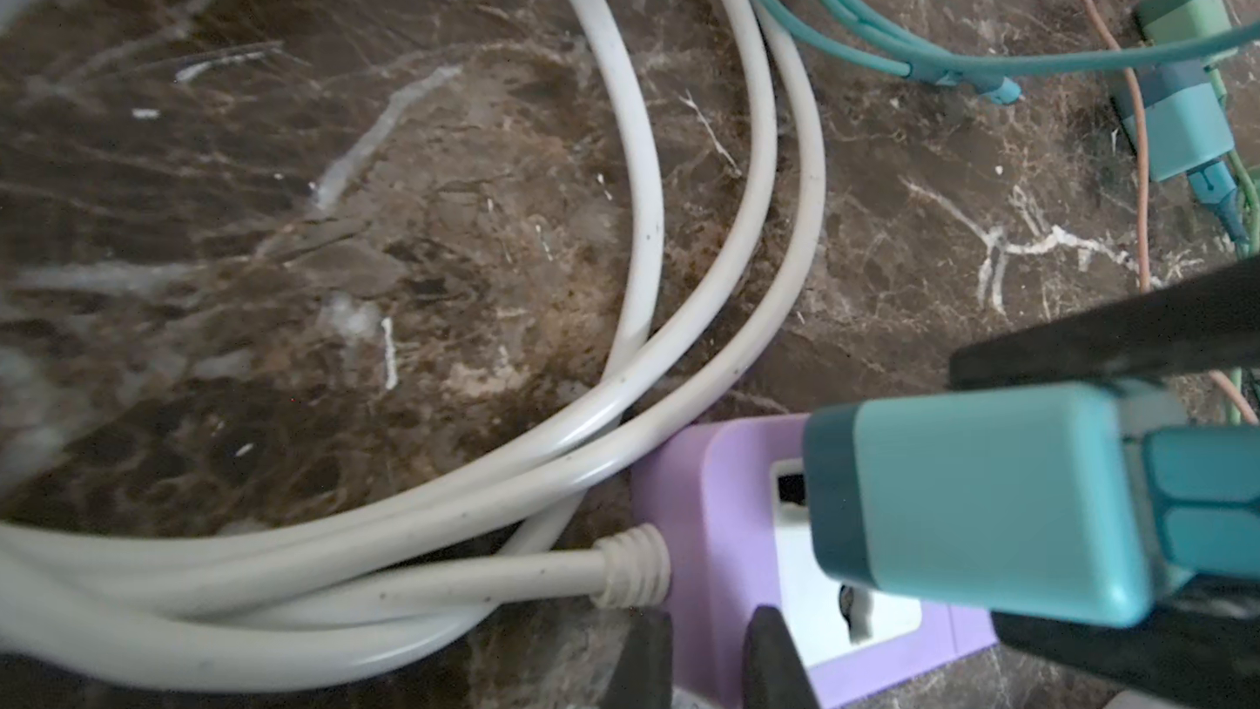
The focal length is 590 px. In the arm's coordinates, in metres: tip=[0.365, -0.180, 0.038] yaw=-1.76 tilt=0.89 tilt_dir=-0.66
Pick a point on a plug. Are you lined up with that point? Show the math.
Plug: at (980, 503)
Going straight down, the gripper lands at: (698, 648)
Offset right in the image ≈ 0.016 m
Offset up in the image ≈ 0.020 m
Image right, in the arm's axes = (cos(yaw), sin(yaw)) = (cos(-1.76), sin(-1.76)) = (-0.188, -0.982)
Image up, in the arm's axes = (-sin(yaw), cos(yaw)) = (0.982, -0.188)
Move = offset right × image right + offset up × image up = 0.016 × (-0.188, -0.982) + 0.020 × (0.982, -0.188) = (0.017, -0.019) m
Target = tip + move = (0.365, -0.180) + (0.017, -0.019) = (0.382, -0.199) m
Distance to move = √(0.017² + (-0.019)²) = 0.025 m
Lined up (within 0.02 m)? 0.025 ≥ 0.02, so no
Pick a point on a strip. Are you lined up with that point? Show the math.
Strip: at (709, 495)
Going straight down, the gripper lands at: (698, 648)
Offset right in the image ≈ 0.001 m
Offset up in the image ≈ 0.023 m
Image right, in the arm's axes = (cos(yaw), sin(yaw)) = (cos(-1.76), sin(-1.76)) = (-0.188, -0.982)
Image up, in the arm's axes = (-sin(yaw), cos(yaw)) = (0.982, -0.188)
Move = offset right × image right + offset up × image up = 0.001 × (-0.188, -0.982) + 0.023 × (0.982, -0.188) = (0.022, -0.005) m
Target = tip + move = (0.365, -0.180) + (0.022, -0.005) = (0.387, -0.185) m
Distance to move = √(0.022² + (-0.005)²) = 0.023 m
Lined up (within 0.02 m)? 0.023 ≥ 0.02, so no
